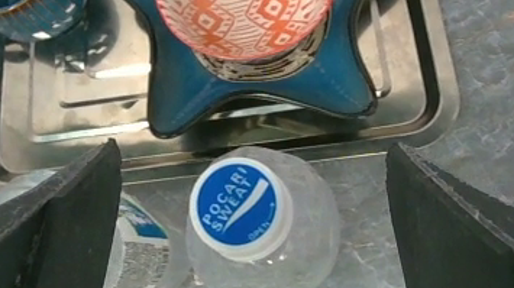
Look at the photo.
Q: in the frame, does the metal tray at (x=49, y=100) sit left or right of the blue cap at (x=239, y=201)?
A: Left.
Q: When the blue cap at (x=239, y=201) is moved over to the metal tray at (x=49, y=100), does it end up farther from the camera or closer to it?
A: Farther.
Q: In the image, is the blue cap at (x=239, y=201) down or up with respect to the metal tray at (x=49, y=100)?
A: Down.
Q: The blue cap at (x=239, y=201) wider than 7cm?
A: No.
